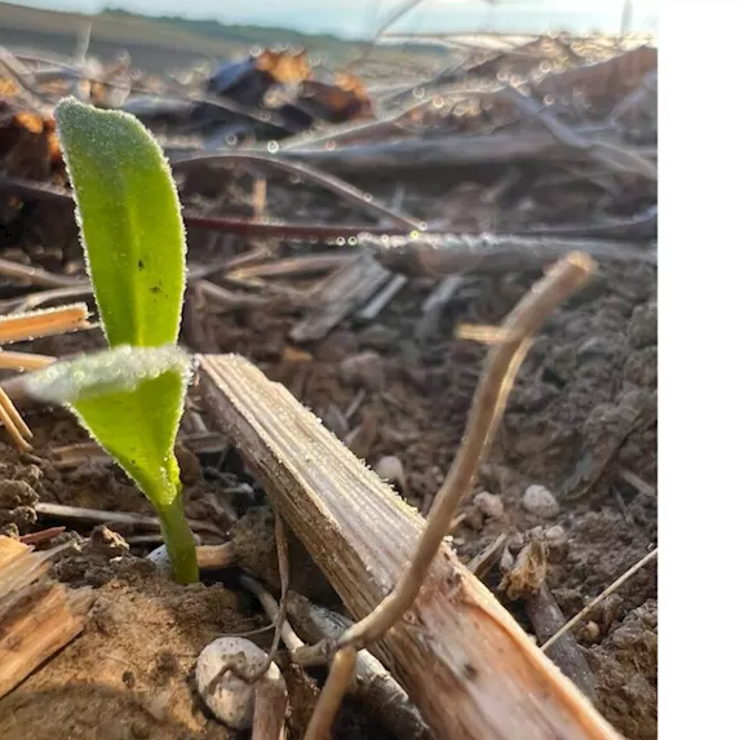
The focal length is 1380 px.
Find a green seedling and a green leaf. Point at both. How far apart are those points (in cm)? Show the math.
Green seedling: at (129, 311), depth ≈ 14.2 cm
Green leaf: at (124, 224), depth ≈ 14.2 cm
Difference across the image ≈ 0.9 cm
Depth difference = 14.2 - 14.2 = 0.0 cm
Total distance = √(difference across the image² + depth difference²) = √(0.9² + 0.0²) = 0.9 cm
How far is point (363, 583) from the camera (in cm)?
13.2
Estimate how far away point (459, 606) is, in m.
0.124
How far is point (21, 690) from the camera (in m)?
0.127
